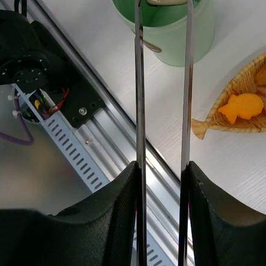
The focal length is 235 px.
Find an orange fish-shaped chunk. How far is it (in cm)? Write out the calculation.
Location: (243, 107)
Opposite edges: (228, 121), (255, 94)
Span in pixels = √((255 - 228)² + (121 - 94)²) = 38 px
Physical span ≈ 5.3 cm
Distance from the camera = focal length × physical span / span in pixels = 235 × 5.3 / 38 = 32.8 cm
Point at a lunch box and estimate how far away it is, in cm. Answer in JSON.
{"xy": [169, 37], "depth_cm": 24.7}
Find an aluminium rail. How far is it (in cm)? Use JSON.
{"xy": [91, 147], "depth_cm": 40.7}
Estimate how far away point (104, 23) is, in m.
0.396
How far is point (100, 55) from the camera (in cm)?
40.0
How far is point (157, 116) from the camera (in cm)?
38.5
